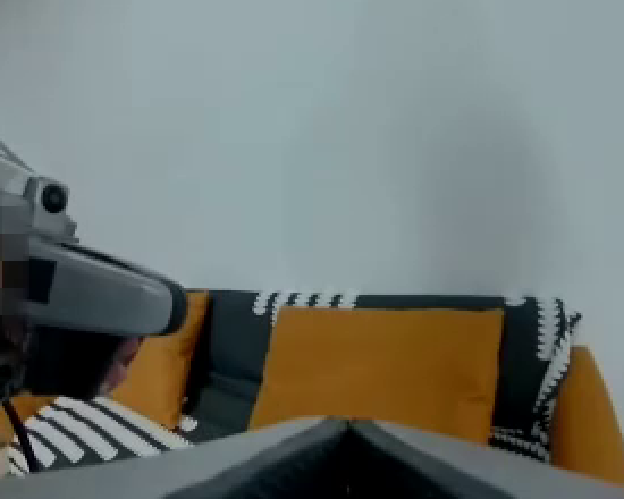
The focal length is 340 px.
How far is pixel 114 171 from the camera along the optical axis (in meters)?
1.217

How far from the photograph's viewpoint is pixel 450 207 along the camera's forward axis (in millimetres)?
752

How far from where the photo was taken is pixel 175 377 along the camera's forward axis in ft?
3.172

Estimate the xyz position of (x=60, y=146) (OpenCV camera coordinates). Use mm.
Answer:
(-1139, -454, 1345)

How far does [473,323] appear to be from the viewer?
660 mm

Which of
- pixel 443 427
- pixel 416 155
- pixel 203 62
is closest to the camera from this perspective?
pixel 443 427

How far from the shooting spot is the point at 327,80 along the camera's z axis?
0.798 meters

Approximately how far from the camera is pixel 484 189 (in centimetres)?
70.7

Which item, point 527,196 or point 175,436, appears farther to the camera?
point 175,436

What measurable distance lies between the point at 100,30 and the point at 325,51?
972 millimetres

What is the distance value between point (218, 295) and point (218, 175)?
0.377 metres

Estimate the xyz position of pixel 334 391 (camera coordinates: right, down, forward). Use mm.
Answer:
(45, 308, 706)

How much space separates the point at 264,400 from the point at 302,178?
1.863ft

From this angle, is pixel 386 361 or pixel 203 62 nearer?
pixel 386 361

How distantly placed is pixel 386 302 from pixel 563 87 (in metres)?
0.654

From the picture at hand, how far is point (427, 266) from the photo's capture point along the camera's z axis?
0.813 m

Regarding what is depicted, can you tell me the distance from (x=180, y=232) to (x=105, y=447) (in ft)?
2.298

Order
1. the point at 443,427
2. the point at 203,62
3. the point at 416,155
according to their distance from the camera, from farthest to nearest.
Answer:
the point at 203,62, the point at 416,155, the point at 443,427

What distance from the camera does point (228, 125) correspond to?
3.139ft

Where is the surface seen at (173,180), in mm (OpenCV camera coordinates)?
(-462, -227, 1097)

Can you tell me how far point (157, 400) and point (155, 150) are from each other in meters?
0.795

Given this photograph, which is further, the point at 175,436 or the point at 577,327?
the point at 175,436

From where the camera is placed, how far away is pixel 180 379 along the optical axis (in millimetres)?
975
